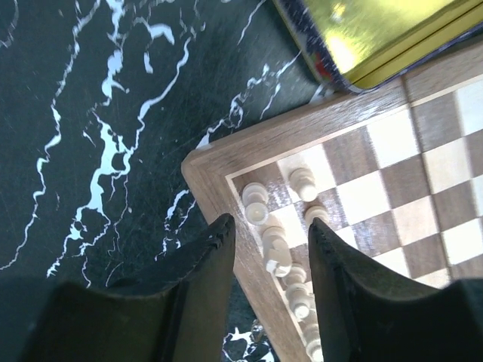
**Question:** how much further does the gripper need to advance to be level with the board at pixel x=418, y=156
Tell me briefly.
**Answer:** About 0.065 m along the axis.

**Question:** Should the TCP slide left or right to align with the board at pixel x=418, y=156? Tell me briefly.
**Answer:** The answer is right.

